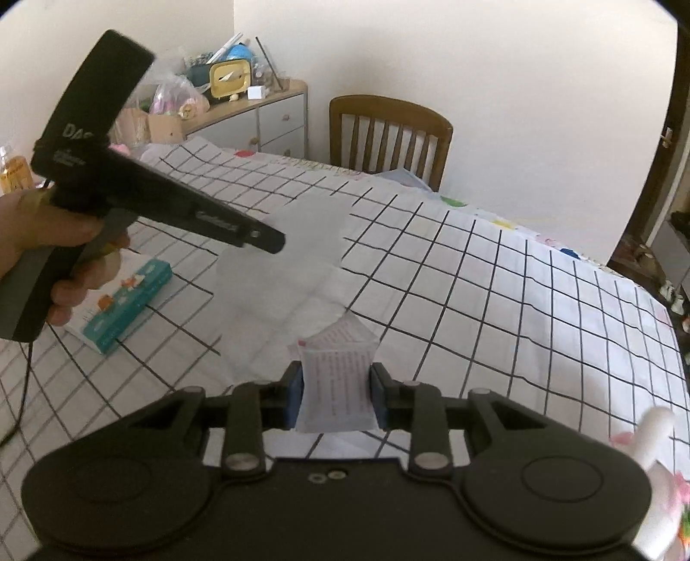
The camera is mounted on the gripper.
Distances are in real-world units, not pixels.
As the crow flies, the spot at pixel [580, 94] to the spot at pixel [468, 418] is 1.112 meters.
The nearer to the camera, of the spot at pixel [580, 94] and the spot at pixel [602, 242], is the spot at pixel [580, 94].
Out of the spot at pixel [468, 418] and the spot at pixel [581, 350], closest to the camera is the spot at pixel [468, 418].
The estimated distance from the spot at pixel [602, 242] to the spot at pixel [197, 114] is 1.416 meters.
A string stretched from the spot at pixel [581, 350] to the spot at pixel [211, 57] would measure 1.308 meters.
